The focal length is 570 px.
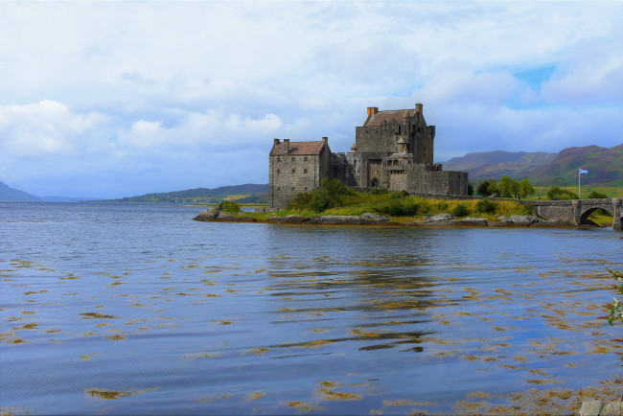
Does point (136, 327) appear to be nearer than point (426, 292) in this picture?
Yes

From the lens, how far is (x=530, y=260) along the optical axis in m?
29.2

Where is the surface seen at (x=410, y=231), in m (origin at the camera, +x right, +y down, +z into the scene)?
(10.11, 2.39, 57.62)

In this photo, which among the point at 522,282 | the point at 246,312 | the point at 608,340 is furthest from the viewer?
the point at 522,282

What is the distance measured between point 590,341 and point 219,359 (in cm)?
733

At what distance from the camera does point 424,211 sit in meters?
72.4

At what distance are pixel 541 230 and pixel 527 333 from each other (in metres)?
53.3

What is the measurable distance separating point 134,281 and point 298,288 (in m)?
5.96

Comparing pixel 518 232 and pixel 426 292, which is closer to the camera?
pixel 426 292

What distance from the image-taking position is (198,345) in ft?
35.2

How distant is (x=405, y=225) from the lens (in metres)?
67.9

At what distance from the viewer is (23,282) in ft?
62.8

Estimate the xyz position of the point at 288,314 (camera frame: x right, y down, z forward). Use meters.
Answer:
(-0.57, 2.58, 13.63)

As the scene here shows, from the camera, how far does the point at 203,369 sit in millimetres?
9203

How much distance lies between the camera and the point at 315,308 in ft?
47.7

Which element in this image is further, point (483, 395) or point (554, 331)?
point (554, 331)

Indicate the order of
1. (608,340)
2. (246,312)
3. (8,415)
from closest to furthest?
(8,415), (608,340), (246,312)

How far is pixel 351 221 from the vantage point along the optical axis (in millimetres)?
70438

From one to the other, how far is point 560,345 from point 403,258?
1841cm

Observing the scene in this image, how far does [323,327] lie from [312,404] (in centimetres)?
451

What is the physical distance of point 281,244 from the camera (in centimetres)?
3978

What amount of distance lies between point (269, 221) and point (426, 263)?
5052 centimetres

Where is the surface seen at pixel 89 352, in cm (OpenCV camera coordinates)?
(-398, 259, 1015)
